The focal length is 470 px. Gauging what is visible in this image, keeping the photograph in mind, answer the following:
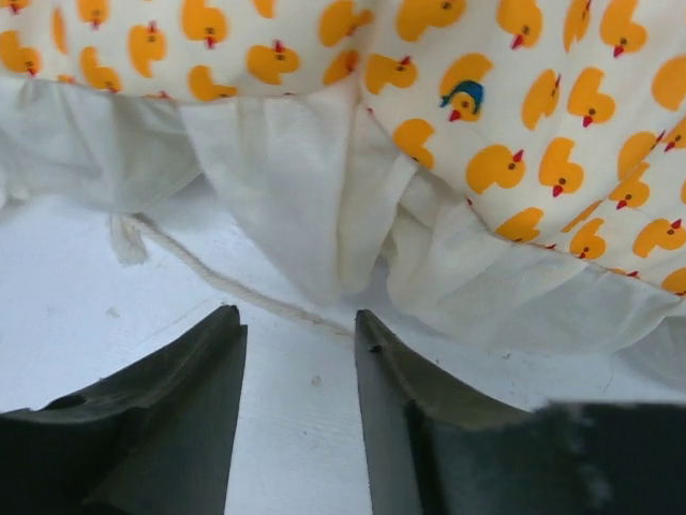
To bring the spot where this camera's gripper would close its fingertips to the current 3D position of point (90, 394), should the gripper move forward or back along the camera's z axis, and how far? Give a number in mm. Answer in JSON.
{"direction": "back", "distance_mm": 71}

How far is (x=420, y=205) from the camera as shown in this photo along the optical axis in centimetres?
16.1

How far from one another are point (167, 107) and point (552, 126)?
0.429 feet

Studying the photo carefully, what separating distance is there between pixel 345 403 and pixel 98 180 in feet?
0.630

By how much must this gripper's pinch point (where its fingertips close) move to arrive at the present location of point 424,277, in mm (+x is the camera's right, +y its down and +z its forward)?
(44, -12, 17)

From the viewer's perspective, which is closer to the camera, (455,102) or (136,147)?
(455,102)

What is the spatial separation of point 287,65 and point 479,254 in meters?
0.086

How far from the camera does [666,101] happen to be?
140 mm

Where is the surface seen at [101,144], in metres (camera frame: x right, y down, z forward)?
(-0.103, -0.048, 0.191)

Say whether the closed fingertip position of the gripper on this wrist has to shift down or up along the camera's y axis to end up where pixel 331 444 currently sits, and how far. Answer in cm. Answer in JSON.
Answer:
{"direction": "down", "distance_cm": 10.0}

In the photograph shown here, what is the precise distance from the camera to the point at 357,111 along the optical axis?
0.150m

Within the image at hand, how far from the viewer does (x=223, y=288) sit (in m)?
0.291

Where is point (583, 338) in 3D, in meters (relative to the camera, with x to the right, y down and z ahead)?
(0.100, 0.034, 0.198)

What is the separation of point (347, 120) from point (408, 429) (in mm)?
110

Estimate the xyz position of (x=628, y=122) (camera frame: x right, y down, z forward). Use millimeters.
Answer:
(84, -40, 141)

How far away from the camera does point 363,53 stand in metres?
0.137

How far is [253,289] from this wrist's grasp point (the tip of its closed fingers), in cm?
15.0

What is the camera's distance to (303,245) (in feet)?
0.604

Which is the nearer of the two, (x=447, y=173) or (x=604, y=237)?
(x=447, y=173)

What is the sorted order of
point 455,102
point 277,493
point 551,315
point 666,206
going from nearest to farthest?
point 455,102
point 666,206
point 551,315
point 277,493

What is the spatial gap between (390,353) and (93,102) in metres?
0.153

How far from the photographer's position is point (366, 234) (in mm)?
178

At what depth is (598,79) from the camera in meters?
0.141

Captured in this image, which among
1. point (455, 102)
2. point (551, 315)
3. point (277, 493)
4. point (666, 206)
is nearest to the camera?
point (455, 102)

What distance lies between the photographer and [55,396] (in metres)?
0.286

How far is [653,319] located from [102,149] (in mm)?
233

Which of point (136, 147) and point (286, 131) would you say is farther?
point (136, 147)
